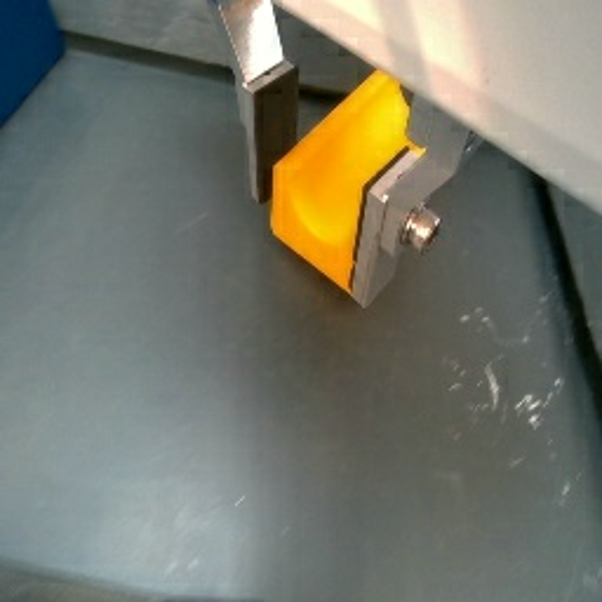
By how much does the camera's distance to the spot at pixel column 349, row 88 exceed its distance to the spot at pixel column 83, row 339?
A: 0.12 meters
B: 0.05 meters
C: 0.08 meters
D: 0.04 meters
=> C
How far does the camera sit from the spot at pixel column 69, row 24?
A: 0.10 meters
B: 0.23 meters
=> B
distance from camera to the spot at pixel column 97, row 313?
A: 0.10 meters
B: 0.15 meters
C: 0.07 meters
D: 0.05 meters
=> B
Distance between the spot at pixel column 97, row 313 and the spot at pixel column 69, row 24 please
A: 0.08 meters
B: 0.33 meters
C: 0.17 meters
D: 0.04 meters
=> C
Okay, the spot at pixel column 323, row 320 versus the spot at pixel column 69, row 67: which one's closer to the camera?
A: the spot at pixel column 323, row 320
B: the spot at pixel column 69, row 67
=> A
